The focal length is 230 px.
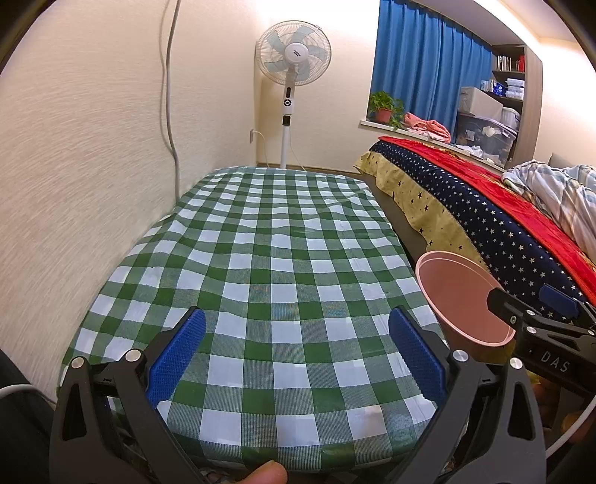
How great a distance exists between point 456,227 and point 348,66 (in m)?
1.42

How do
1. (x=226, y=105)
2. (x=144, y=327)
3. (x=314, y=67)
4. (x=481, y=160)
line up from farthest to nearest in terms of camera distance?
(x=481, y=160), (x=314, y=67), (x=226, y=105), (x=144, y=327)

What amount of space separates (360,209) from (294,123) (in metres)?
1.26

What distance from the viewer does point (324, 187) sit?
24.16 inches

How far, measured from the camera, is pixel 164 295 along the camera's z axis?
0.795ft

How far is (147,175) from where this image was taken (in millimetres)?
332

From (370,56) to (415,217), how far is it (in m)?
1.36

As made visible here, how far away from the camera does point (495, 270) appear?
1.202 ft

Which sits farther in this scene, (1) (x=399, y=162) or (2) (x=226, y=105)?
(1) (x=399, y=162)

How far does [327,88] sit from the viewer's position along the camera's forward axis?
134.4 centimetres

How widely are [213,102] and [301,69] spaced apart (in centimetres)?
81.0

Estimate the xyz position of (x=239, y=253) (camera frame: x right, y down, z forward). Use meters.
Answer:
(-0.089, 0.015, 0.339)

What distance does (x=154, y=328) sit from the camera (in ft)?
0.66

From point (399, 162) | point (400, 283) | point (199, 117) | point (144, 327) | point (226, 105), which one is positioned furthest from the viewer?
point (399, 162)

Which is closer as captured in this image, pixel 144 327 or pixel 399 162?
pixel 144 327

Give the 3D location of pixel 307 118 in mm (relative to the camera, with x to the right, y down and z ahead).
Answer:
(68, -893, 1469)

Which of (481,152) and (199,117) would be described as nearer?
(199,117)

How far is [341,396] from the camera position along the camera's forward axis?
174mm

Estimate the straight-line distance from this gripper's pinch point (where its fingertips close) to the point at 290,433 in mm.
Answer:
120

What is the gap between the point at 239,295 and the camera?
27.3 centimetres

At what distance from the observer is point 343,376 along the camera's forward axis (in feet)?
0.64

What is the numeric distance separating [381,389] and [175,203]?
0.51m

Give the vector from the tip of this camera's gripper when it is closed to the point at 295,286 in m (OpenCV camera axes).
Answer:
(-0.003, 0.022, 0.168)

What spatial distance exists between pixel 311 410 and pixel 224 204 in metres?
0.42

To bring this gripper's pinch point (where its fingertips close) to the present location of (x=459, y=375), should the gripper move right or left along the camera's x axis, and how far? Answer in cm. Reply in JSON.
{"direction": "right", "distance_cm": 5.3}

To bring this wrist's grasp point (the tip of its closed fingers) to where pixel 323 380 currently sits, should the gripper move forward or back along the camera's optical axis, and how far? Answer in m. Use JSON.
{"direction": "forward", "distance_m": 0.059}

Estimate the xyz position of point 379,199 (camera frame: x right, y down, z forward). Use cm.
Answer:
(39.4, -21.3, 106.2)
